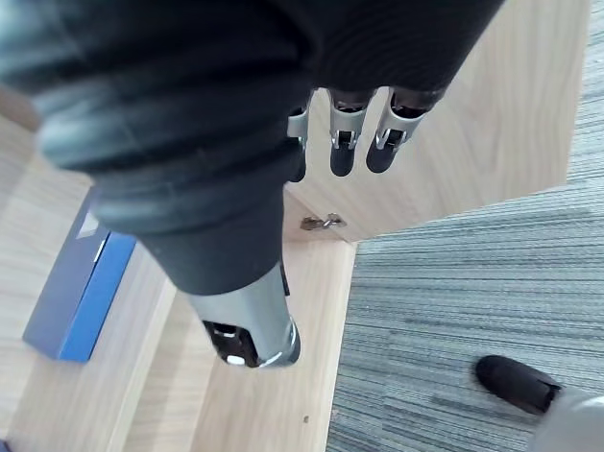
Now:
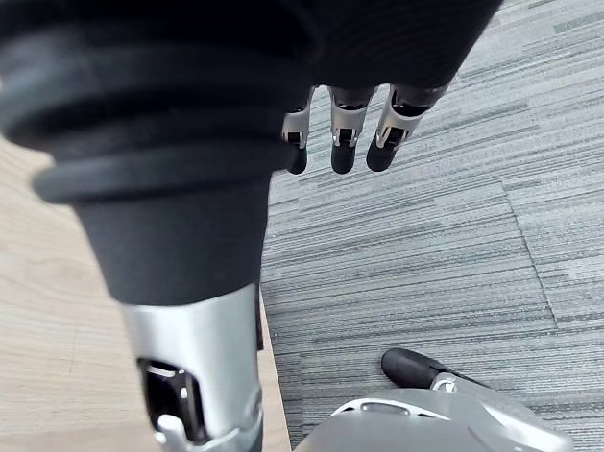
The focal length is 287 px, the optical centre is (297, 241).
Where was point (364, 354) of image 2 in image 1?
[461, 345]
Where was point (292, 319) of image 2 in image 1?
[385, 294]
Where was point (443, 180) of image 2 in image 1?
[601, 160]
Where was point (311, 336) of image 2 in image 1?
[404, 315]
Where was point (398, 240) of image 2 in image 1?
[525, 227]
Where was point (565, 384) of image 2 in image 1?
out of view
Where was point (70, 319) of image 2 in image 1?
hidden
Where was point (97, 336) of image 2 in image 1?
hidden
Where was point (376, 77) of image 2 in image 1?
on the gripper
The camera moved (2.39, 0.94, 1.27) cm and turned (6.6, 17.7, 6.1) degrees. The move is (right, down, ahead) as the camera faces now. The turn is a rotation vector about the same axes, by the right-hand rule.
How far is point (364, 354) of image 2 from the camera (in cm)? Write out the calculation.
Same point in image 1: (461, 345)
Lens distortion: small
Without the rotation = (461, 345) rotated by (-6.6, -17.7, -6.1) degrees = (373, 356)
Disparity in x = 373 - 364 = 9 px, too small to triangulate
Depth ≈ 58.8 cm
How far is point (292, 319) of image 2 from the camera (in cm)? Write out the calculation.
Same point in image 1: (385, 294)
Lens distortion: small
Without the rotation = (385, 294) rotated by (-6.6, -17.7, -6.1) degrees = (302, 321)
Disparity in x = 302 - 292 = 10 px
Pixels from centre = 302 - 297 = 5 px
Depth = (focal length · move right - pixels from centre · move ahead) / disparity = (287 · 2.39 - 5 · 1.27) / 10 = (685.93 - 6.35) / 10 = 679.58 / 10 = 68.0 cm
